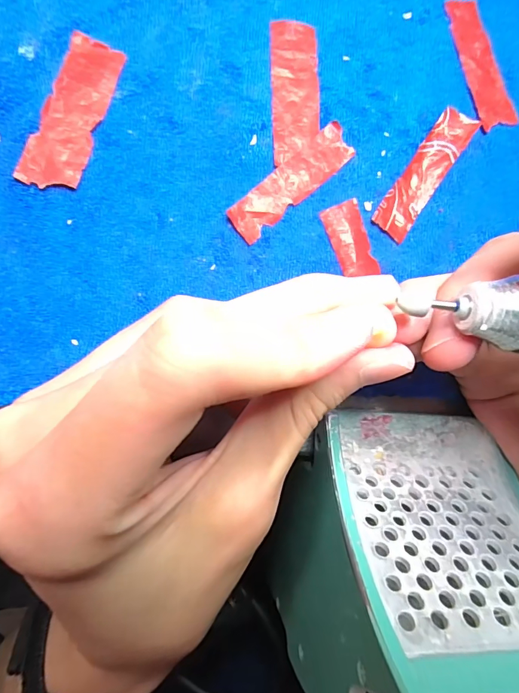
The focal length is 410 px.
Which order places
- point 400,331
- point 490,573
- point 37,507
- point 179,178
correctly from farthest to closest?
1. point 179,178
2. point 490,573
3. point 400,331
4. point 37,507

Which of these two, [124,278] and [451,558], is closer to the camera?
[451,558]

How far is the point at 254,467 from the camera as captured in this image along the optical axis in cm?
10.7

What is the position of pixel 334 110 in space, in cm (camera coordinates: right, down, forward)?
(3.1, -9.7, 16.6)

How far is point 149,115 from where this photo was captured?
0.502 ft

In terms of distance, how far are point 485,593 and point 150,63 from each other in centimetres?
21.4

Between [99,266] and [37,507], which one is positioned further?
[99,266]

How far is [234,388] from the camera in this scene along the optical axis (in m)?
0.074

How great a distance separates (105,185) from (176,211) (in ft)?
0.089

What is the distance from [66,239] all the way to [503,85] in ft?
0.637

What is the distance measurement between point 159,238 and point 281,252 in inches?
1.87

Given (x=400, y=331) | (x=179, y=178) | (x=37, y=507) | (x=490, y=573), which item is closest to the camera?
(x=37, y=507)

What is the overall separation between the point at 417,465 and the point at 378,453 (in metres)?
0.016

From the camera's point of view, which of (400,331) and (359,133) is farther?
(359,133)

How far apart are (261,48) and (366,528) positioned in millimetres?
184

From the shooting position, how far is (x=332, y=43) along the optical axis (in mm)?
167

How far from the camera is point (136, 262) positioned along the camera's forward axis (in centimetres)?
15.1

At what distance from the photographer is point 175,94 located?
0.509ft

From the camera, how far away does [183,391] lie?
6.9 centimetres

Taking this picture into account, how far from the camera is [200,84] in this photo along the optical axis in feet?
0.515

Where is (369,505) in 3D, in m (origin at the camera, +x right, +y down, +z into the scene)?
(0.039, 0.056, 0.142)

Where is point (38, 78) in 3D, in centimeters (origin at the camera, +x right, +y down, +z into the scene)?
(-8.0, -9.6, 14.6)

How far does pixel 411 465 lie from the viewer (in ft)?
0.519
